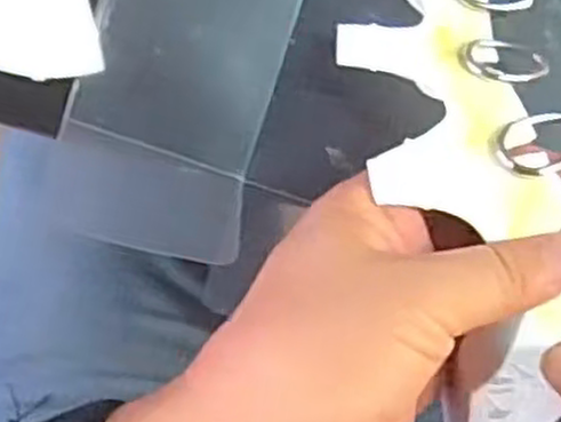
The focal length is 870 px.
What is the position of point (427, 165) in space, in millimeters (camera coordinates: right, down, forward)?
(42, -13, 243)

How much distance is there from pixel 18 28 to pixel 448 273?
156 millimetres

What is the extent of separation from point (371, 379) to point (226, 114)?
0.12 m

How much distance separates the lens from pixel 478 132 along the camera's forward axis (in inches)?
9.88

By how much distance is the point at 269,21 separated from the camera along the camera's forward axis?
28.6cm

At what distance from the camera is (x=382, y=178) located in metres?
0.24

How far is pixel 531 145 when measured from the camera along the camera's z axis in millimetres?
251

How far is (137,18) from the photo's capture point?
28.1 cm

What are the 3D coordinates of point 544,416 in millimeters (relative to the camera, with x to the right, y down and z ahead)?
(75, 58, 238)

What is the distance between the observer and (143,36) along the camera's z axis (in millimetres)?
283

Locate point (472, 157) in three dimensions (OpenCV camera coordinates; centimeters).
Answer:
(5.5, -1.5, 24.7)

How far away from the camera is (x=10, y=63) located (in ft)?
0.93

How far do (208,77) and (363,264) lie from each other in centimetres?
10.0

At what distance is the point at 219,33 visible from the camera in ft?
0.93

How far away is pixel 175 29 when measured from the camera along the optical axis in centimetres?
28.3
